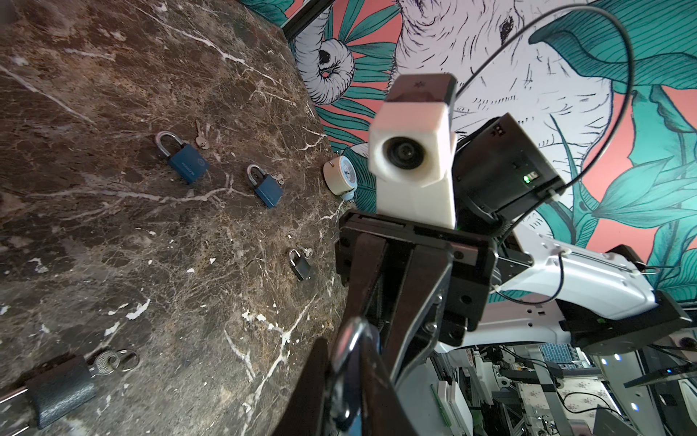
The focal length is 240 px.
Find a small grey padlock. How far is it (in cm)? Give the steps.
Pixel: (301, 267)
Edges: (291, 249), (308, 278)
Apparent size = √((308 − 291)² + (278 − 249)²) = 34 px
Physical size ≈ 5.5 cm
Depth = focal length × physical size / apparent size = 240 × 5.5 / 34 = 38.8 cm
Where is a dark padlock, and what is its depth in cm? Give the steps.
Pixel: (190, 164)
Edges: (169, 164), (189, 144)
Apparent size = √((189 − 169)² + (164 − 144)²) = 28 px
Physical size ≈ 3.5 cm
Depth = focal length × physical size / apparent size = 240 × 3.5 / 28 = 30.0 cm
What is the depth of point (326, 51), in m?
0.726
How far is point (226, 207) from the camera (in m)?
0.347
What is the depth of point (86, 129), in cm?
24.1
